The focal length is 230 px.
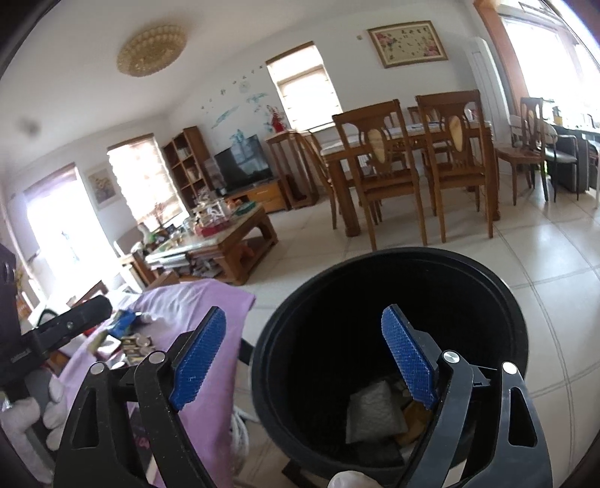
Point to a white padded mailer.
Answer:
[371,413]

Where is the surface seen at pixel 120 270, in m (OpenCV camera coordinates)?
(-2.833, 0.303, 2.884)

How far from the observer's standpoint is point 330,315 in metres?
0.324

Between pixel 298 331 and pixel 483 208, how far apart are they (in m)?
2.255

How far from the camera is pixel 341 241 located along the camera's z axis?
82.23 inches

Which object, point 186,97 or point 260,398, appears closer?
point 260,398

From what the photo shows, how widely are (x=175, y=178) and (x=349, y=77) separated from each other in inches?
148.50

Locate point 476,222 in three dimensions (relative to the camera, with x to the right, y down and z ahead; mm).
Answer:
(1471, -241, 1531)

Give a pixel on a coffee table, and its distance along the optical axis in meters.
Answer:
(233, 240), 1.978 meters

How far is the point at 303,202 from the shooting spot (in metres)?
3.396

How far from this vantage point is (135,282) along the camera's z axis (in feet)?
9.149

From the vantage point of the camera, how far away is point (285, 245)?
244.8cm

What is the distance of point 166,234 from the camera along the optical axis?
10.964 feet

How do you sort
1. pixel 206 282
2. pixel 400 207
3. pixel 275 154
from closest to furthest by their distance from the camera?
pixel 206 282
pixel 400 207
pixel 275 154

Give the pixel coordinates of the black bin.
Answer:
(503,300)

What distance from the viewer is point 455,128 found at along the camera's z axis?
107.7 cm

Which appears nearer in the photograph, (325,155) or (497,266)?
(497,266)

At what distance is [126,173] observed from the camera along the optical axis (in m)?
3.203

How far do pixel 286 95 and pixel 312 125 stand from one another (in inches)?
26.68

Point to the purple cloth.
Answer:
(210,300)

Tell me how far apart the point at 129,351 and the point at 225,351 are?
19.7 centimetres
